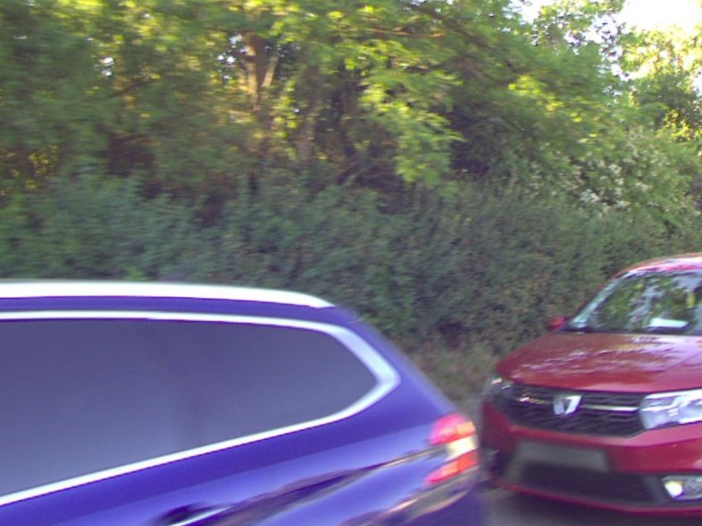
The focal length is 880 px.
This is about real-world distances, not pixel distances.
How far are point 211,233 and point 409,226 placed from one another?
9.32 ft

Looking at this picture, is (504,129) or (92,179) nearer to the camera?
(92,179)

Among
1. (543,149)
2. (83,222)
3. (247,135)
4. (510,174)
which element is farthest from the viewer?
(510,174)

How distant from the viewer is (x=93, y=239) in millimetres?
6243

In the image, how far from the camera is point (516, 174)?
11.8 metres

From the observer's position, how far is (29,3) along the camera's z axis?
5.98m

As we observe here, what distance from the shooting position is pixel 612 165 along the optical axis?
1225 cm

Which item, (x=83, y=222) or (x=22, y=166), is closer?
(x=83, y=222)

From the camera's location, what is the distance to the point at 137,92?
22.1 ft

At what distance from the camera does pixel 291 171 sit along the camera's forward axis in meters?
8.70

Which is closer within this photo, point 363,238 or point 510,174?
point 363,238

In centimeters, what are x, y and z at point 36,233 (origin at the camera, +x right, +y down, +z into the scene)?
(-238, -21, 658)

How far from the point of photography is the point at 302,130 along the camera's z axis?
30.2 feet

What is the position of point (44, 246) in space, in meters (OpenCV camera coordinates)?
(-2.08, -0.11, 5.89)

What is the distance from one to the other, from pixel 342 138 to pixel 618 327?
15.9 feet

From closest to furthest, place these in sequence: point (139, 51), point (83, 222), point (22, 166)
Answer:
point (83, 222) < point (139, 51) < point (22, 166)

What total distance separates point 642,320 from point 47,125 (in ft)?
14.0

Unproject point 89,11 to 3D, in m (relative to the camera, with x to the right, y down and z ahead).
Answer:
(-1.94, -1.80, 6.39)

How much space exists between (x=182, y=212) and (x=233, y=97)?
1.28m

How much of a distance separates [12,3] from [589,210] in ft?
24.9

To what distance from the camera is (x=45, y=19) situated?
23.1 ft

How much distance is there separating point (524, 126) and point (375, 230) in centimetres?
292

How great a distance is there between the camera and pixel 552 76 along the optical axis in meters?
8.74
